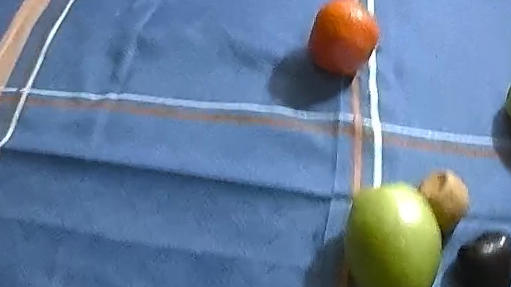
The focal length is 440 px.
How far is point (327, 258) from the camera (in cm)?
18.5
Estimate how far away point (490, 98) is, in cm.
21.5
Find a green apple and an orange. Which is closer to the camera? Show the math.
Green apple: pixel (391, 230), depth ~ 15.6 cm
Orange: pixel (342, 38), depth ~ 20.2 cm
Comparison: 15.6 < 20.2
Closer: green apple
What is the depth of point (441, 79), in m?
0.223
